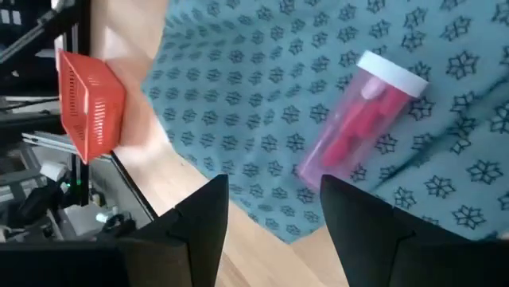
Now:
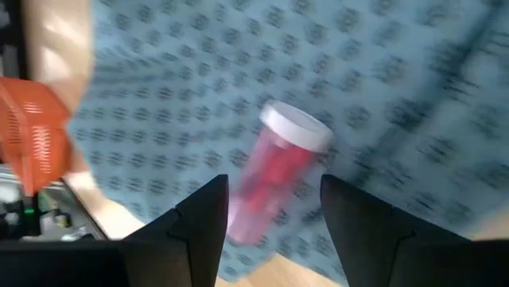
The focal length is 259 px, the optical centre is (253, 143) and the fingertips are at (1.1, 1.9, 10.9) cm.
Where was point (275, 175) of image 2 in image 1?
[361, 126]
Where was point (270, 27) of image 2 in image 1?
out of view
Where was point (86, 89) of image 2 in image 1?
[158, 54]
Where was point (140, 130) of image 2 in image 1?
[212, 90]
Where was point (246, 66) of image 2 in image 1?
[325, 27]
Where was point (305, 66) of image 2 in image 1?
[394, 23]
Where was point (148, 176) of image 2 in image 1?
[220, 133]
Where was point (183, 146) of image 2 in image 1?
[255, 105]
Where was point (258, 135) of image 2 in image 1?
[342, 90]
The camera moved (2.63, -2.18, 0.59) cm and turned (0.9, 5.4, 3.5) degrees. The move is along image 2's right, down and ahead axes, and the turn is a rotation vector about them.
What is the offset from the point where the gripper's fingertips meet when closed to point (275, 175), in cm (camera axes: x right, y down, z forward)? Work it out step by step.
Match in image 1: (361, 126)
Lens distortion: small
Corrected for the turn = (361, 126) rotated by (-0.9, -5.4, -3.5) degrees = (332, 125)
Shift in x = 332 - 275 = 57 px
Pixels from centre = 332 - 253 = 79 px
Depth = (focal length * move right - pixels from centre * move ahead) / shift = (259 * 2.63 - 79 * 0.59) / 57 = (681.17 - 46.61) / 57 = 634.56 / 57 = 11.1 cm
Right of the camera = (x - centre x) * depth / focal length = (275 - 253) * 11.1 / 259 = 0.9 cm
Down from the camera = (y - centre y) * depth / focal length = (175 - 143) * 11.1 / 259 = 1.4 cm
Offset = (right, down, depth) - fingertips = (0.9, 1.4, 11.1) - (1.1, 1.9, 10.9) = (-0.2, -0.5, 0.2) cm
Would closing now pinch that exact spot? yes
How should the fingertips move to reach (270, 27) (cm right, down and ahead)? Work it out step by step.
Match in image 1: out of view, so can't triangulate
Depth by eye ≈ 12.3 cm
Right of the camera = (x - centre x) * depth / focal length = (270 - 253) * 12.3 / 259 = 0.8 cm
Down from the camera = (y - centre y) * depth / focal length = (27 - 143) * 12.3 / 259 = -5.5 cm
Offset = (right, down, depth) - fingertips = (0.8, -5.5, 12.3) - (1.1, 1.9, 10.9) = (-0.3, -7.4, 1.4) cm
Would closing now pinch that exact spot? no
